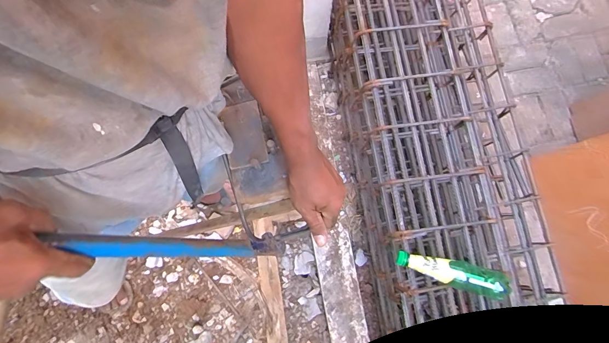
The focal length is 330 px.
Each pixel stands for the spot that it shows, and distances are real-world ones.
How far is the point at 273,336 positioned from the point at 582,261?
106.8cm

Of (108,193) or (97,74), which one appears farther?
(108,193)

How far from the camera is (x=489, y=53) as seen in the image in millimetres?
1107

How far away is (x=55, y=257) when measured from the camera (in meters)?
0.28

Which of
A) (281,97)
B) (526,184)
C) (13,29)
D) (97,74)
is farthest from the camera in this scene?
(526,184)

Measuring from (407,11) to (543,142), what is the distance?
804mm

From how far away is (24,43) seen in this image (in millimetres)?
157

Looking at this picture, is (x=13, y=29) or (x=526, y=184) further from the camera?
(x=526, y=184)

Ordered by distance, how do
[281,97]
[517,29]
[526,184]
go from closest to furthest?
[281,97] < [526,184] < [517,29]

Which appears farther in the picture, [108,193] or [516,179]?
[516,179]

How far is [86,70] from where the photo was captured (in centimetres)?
19.4

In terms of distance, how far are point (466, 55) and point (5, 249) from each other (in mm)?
1317

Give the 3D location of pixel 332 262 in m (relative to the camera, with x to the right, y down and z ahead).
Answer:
(0.096, 0.309, 1.138)

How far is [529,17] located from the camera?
1.43m

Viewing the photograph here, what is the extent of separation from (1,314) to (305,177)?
90.9 cm

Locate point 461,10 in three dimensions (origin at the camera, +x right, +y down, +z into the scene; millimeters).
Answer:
(542, -553, 1148)

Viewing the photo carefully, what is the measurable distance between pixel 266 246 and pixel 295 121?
201 mm

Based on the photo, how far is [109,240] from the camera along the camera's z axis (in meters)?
0.33

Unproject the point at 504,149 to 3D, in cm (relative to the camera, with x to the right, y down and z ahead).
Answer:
(64.0, -6.9, 106.9)

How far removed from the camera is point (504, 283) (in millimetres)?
692

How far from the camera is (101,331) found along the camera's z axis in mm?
1028

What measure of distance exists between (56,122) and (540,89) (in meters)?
1.64

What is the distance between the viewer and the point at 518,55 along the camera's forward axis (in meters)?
1.35
